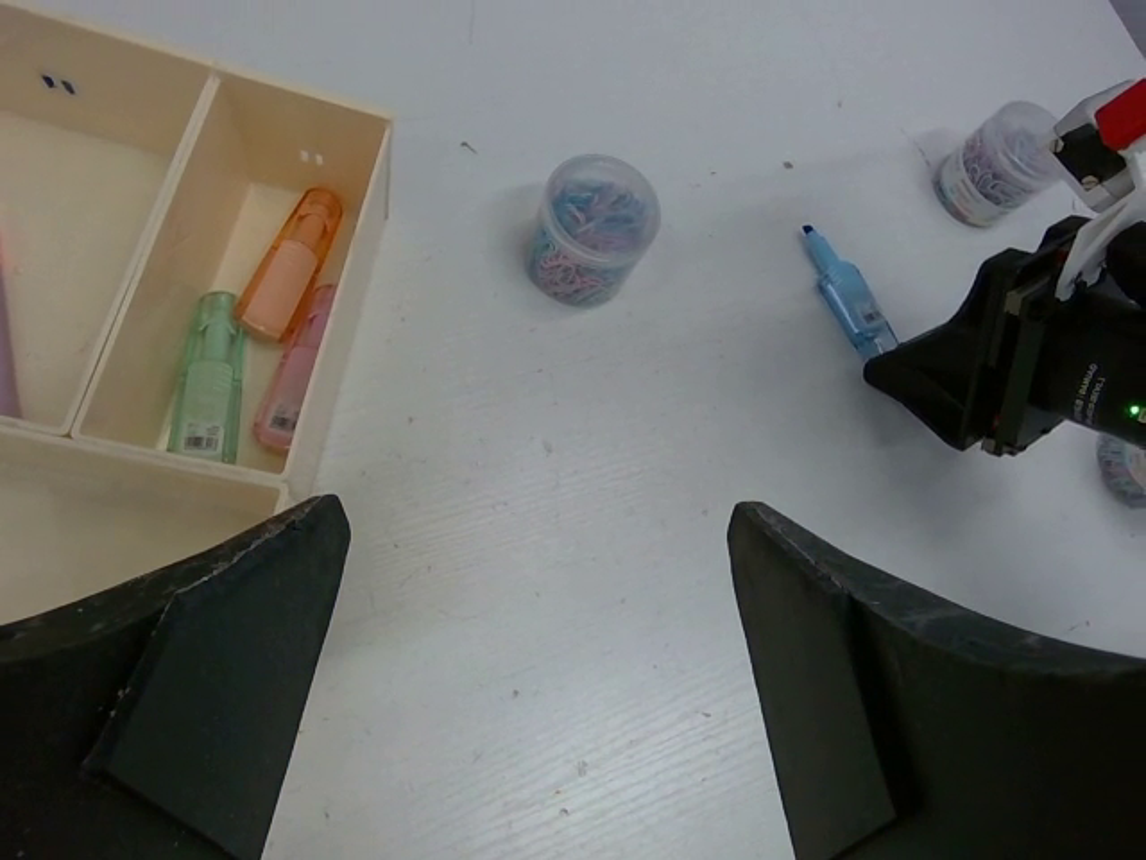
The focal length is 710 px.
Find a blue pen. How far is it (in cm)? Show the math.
Location: (846, 291)
Edge pixels: (825, 301), (864, 278)
Size in pixels = sqrt((864 - 825)**2 + (301 - 278)**2) = 45 px
True size ~ 2.7 cm
Depth = focal length * true size / size in pixels = 710 * 2.7 / 45 = 42.6 cm
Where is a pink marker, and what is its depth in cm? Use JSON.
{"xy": [280, 411], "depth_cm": 31.1}
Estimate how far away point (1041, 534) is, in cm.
41.7
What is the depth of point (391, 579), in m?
0.321
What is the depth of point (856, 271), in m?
0.423
